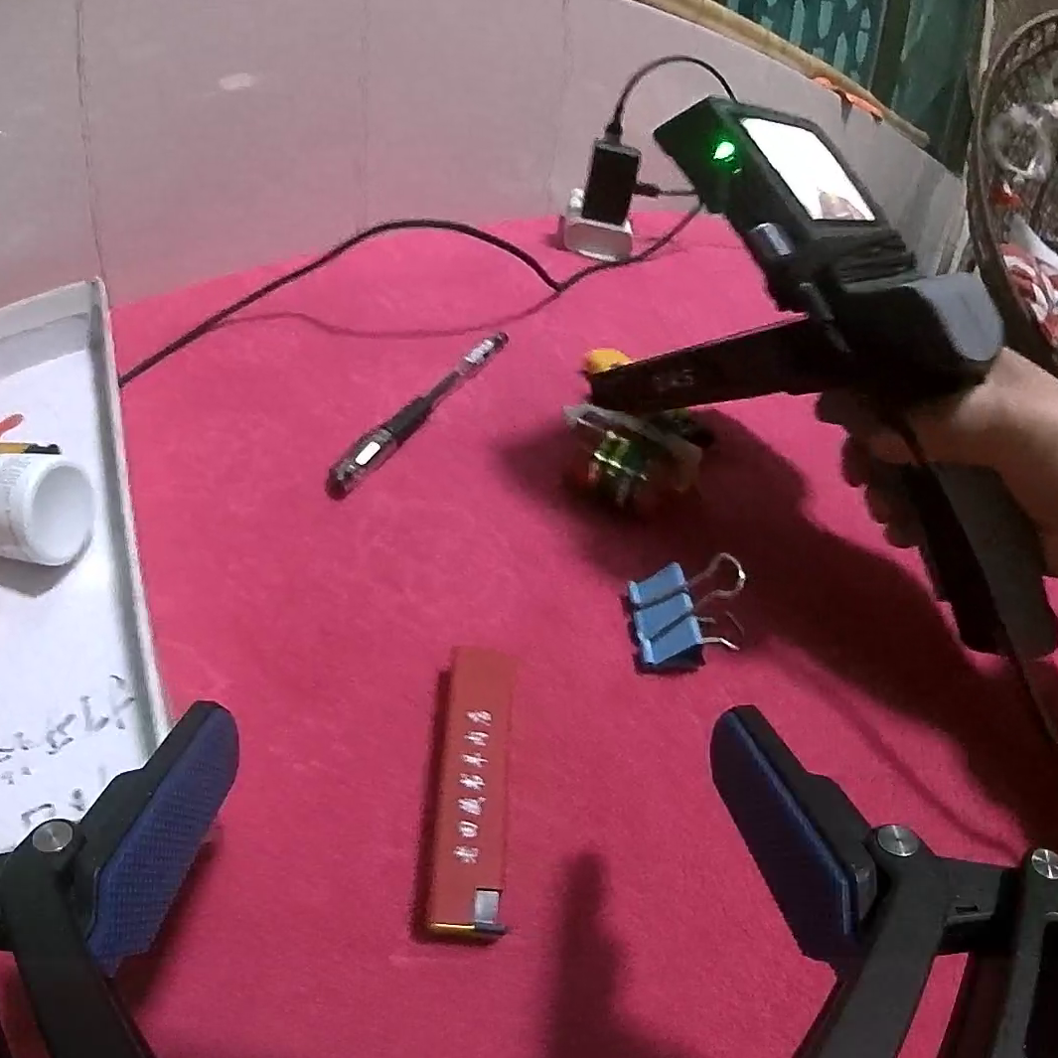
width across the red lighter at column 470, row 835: 2 centimetres
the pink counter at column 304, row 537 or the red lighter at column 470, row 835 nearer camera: the red lighter
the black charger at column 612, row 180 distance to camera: 40 centimetres
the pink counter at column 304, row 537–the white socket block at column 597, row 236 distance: 37 centimetres
